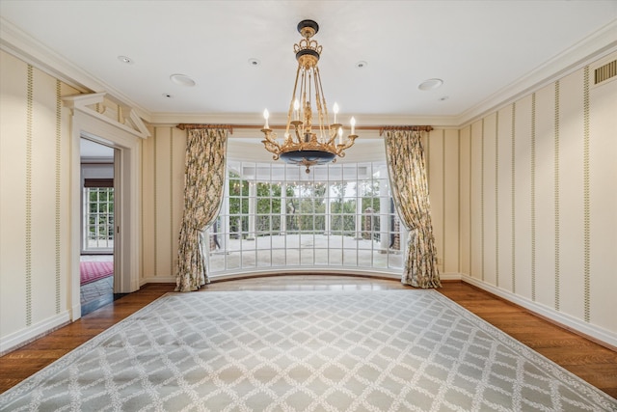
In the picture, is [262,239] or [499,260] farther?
[262,239]

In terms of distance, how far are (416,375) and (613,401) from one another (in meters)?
1.22

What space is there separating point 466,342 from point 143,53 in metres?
4.31

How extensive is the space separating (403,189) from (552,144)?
1.88 meters

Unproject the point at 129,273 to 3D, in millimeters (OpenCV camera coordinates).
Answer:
(-2790, 1053, 3855)

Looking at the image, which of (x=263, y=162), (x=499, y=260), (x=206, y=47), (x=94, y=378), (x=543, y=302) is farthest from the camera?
(x=263, y=162)

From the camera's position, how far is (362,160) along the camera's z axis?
4.75 m

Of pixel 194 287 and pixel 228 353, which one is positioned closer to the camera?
pixel 228 353

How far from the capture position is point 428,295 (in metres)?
3.64

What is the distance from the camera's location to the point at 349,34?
2.22 m

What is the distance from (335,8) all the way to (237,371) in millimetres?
2969

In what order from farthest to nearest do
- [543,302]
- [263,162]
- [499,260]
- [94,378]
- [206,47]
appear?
[263,162] → [499,260] → [543,302] → [206,47] → [94,378]

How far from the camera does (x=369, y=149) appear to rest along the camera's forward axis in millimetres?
4711

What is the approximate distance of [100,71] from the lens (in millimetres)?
2865

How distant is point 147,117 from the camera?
4.06 meters

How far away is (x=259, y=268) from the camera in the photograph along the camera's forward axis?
4727mm

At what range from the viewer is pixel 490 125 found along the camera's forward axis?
3.75 m

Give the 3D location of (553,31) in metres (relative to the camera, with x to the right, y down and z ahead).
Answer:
(2.20, -1.57, 2.22)

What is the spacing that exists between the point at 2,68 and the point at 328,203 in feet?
14.4

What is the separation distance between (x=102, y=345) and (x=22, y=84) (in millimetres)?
2610

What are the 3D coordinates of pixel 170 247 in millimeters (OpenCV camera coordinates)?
(-2371, 710, 4234)

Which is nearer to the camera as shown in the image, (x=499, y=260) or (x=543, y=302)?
(x=543, y=302)

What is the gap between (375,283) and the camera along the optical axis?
4266mm
